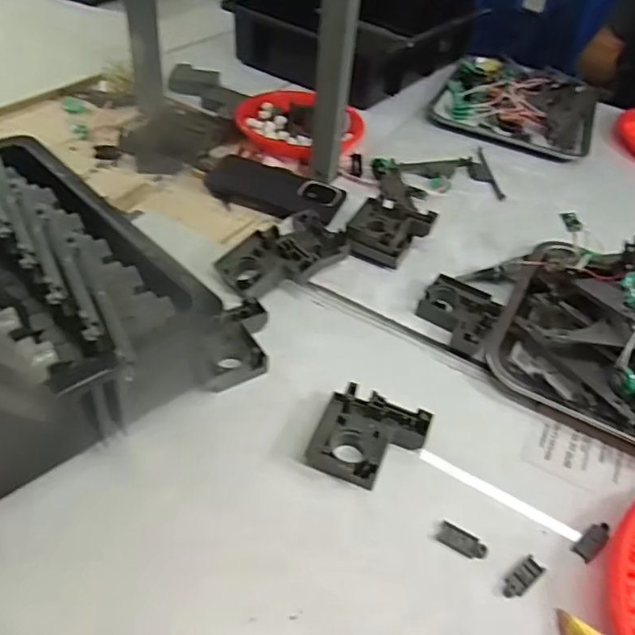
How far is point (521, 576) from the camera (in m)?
0.38
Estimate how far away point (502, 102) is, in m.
0.95
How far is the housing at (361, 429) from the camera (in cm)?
44.0
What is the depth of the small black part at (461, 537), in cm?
39.9
